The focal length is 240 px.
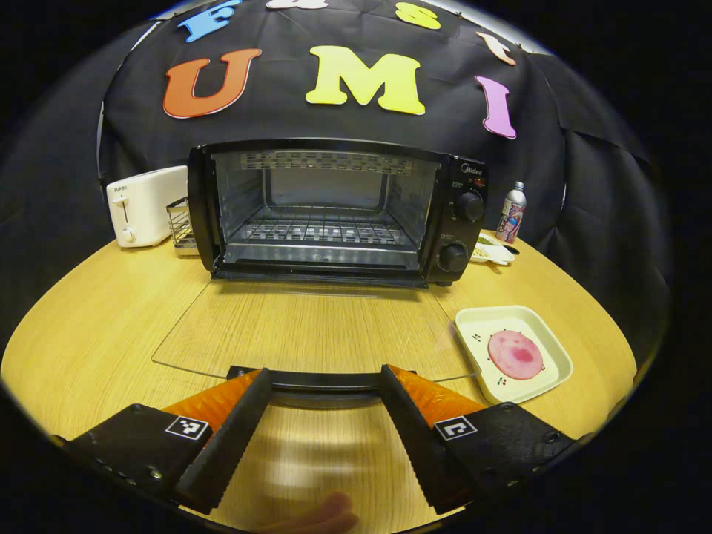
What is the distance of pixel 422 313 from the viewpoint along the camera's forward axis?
0.272 meters

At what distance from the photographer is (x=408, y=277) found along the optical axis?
295 mm

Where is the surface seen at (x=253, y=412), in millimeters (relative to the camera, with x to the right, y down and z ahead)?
(-52, 88, 94)

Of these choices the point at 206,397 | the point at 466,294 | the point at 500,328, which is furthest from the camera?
the point at 466,294

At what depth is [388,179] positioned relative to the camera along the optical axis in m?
0.444

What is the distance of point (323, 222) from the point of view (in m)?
0.390

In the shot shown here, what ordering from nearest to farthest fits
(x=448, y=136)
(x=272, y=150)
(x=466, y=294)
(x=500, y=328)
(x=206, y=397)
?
(x=206, y=397) < (x=272, y=150) < (x=500, y=328) < (x=466, y=294) < (x=448, y=136)

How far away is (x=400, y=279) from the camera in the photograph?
0.965ft

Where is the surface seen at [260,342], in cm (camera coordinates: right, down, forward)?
(-8.9, 8.2, 20.2)

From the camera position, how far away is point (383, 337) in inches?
9.03

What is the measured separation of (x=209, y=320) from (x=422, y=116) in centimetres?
77.1

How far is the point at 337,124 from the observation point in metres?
0.547

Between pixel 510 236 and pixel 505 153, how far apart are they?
389mm

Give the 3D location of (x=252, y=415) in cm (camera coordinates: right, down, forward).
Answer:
(-5.2, 9.0, 9.3)

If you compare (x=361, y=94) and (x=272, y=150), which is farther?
(x=361, y=94)

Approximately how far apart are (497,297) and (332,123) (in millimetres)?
615

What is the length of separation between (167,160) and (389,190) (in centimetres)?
64.5

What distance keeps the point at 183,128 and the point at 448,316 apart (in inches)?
32.22

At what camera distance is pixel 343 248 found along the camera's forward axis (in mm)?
286

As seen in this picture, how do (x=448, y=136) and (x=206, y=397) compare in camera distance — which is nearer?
(x=206, y=397)

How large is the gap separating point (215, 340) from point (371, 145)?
10.64 inches

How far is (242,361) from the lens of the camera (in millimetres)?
177

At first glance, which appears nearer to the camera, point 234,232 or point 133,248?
point 234,232
